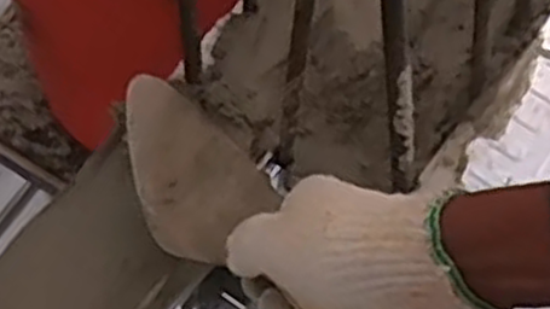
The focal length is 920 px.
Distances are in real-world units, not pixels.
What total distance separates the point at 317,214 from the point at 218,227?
0.14 metres

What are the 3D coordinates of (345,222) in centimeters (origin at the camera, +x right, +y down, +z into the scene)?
(3.2, 3.2, 42.4)

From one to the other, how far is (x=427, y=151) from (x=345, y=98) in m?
0.09

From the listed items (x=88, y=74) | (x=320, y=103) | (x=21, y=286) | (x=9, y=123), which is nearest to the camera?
(x=21, y=286)

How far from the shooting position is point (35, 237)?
2.004ft

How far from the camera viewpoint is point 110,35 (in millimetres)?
2015

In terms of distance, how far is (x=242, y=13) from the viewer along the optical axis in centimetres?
69.1

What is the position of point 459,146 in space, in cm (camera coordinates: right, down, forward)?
(11.7, -0.5, 59.2)

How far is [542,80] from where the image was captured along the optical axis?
620mm

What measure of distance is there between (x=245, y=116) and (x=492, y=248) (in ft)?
0.89

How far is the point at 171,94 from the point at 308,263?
23.4 centimetres

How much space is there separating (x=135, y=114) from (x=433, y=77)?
209 millimetres

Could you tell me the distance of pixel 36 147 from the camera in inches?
95.29

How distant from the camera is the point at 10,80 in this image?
2.55 meters

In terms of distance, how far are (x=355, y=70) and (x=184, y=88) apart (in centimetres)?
12.5

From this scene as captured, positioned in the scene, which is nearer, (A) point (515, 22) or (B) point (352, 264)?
(B) point (352, 264)

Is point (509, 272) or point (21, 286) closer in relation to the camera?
point (509, 272)

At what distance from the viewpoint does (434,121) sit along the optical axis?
0.61 m

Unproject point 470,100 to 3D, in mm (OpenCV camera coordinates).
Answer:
(128, -35, 610)

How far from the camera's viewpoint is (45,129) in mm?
2445

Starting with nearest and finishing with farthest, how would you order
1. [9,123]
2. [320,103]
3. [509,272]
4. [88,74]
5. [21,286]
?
[509,272] → [21,286] → [320,103] → [88,74] → [9,123]

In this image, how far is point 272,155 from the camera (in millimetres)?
624

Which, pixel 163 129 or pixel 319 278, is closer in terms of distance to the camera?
pixel 319 278
